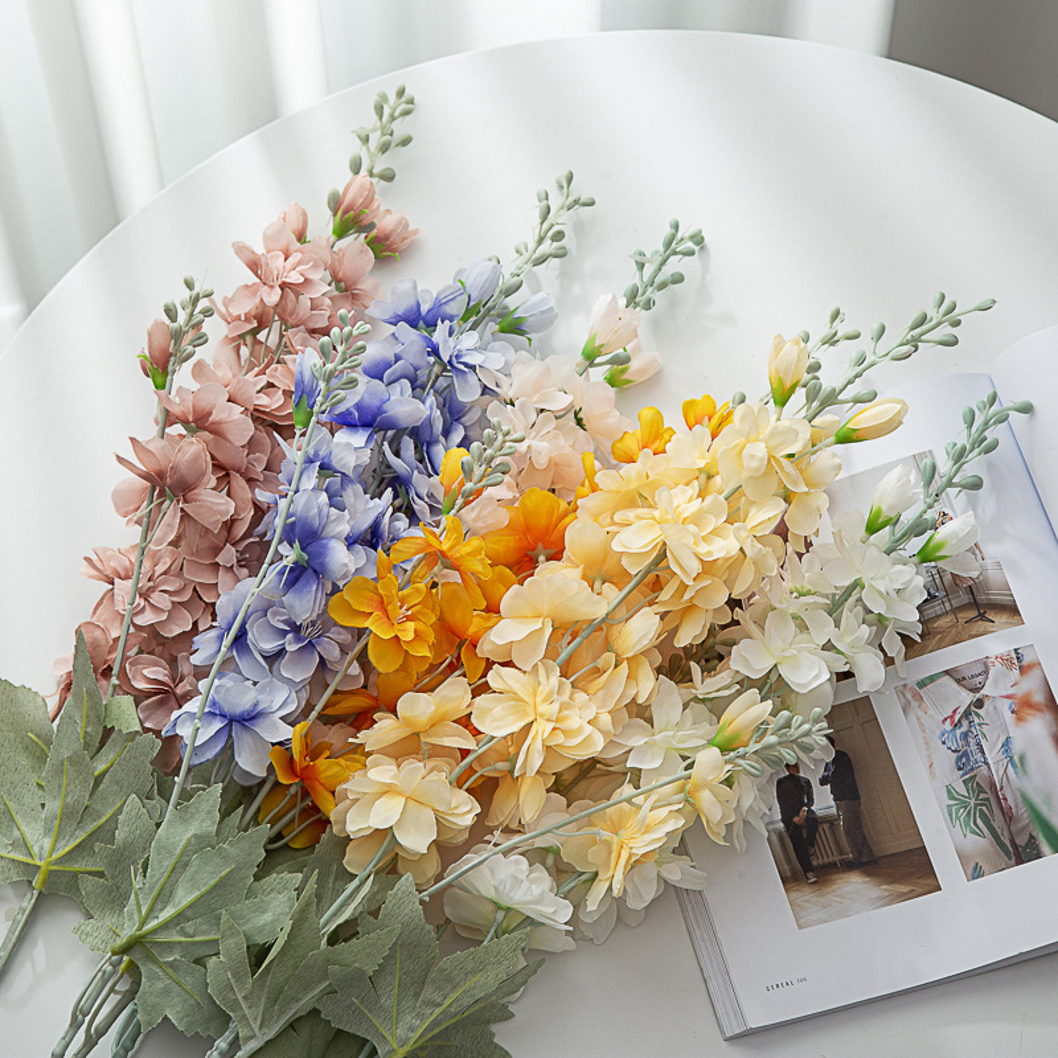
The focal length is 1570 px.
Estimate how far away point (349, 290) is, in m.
0.72
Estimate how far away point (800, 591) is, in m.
0.63
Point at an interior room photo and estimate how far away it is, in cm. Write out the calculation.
Position in the image: (833, 844)
Endpoints: (844, 915), (868, 698)
Span in pixels = √((868 - 844)² + (915 - 698)²) = 218 px
Real span ≈ 9.0 cm
Distance = focal length × real span / span in pixels = 1570 × 9.0 / 218 = 64.8 cm
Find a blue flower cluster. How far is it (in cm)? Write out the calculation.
Position in the image: (356, 495)
Endpoints: (201, 761), (491, 261)
Span in pixels = √((491 - 201)² + (761 - 261)²) = 578 px
Real span ≈ 22.8 cm
Distance = focal length × real span / span in pixels = 1570 × 22.8 / 578 = 61.9 cm
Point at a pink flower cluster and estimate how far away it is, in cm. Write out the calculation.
Position in the image: (224, 446)
Endpoints: (105, 684), (355, 176)
Span in pixels = √((355 - 105)² + (684 - 176)²) = 566 px
Real span ≈ 23.4 cm
Distance = focal length × real span / span in pixels = 1570 × 23.4 / 566 = 64.9 cm
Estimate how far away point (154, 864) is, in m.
0.58
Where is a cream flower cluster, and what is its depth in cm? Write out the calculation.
Position in the image: (634, 644)
Endpoints: (438, 888), (861, 401)
Span in pixels = √((861 - 438)² + (888 - 401)²) = 645 px
Real span ≈ 25.1 cm
Distance = focal length × real span / span in pixels = 1570 × 25.1 / 645 = 61.1 cm
